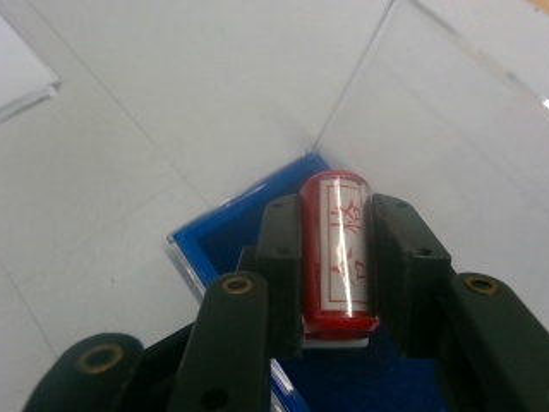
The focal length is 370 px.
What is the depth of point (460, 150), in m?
0.22
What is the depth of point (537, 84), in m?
0.25
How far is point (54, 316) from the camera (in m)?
0.17
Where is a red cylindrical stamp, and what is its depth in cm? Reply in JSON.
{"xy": [340, 320], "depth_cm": 8.9}
